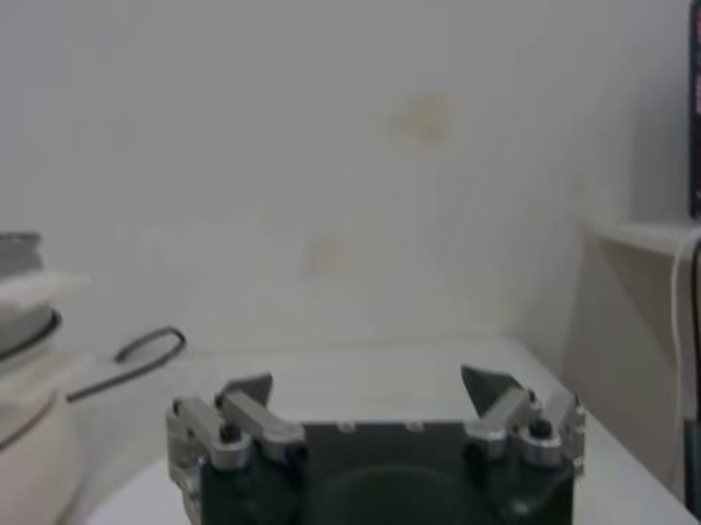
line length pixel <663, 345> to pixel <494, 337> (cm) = 25.9
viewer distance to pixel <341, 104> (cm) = 63.3
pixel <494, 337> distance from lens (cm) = 69.4
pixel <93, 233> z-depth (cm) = 66.5
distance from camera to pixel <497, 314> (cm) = 69.0
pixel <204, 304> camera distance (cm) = 68.3
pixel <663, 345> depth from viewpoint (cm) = 70.3
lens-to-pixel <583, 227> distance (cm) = 66.9
